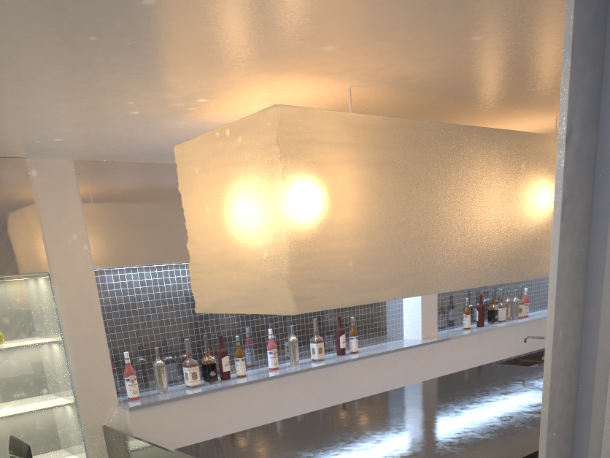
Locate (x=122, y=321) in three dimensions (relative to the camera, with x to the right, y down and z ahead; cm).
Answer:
(-69, 33, 233)

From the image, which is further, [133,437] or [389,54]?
[133,437]

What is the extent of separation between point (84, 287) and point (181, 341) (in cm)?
49

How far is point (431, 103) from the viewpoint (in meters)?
1.86

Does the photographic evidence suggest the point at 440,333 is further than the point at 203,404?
Yes

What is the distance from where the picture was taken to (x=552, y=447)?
2.41ft

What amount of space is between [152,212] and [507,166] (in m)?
1.19

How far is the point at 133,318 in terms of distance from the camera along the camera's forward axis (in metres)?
2.36

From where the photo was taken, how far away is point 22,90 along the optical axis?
4.63ft

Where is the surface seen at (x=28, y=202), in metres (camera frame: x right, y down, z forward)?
(-0.86, -0.07, 2.06)

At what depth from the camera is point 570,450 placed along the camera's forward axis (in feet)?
2.51

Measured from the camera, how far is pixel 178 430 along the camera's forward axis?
86.2 inches

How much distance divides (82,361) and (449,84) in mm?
1404

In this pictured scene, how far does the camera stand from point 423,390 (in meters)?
2.22

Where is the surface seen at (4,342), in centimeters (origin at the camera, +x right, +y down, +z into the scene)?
(-96, 34, 193)

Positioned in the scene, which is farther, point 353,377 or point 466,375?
point 353,377

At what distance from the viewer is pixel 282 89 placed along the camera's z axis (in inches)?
62.3

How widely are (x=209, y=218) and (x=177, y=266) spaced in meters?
0.92

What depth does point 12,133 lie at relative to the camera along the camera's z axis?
175cm

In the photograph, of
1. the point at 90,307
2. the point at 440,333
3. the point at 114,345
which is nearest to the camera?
the point at 90,307

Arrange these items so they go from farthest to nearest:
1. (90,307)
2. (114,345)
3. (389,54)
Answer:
(114,345) > (90,307) > (389,54)

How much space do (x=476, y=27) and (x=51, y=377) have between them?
1572mm

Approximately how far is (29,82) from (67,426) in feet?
3.75
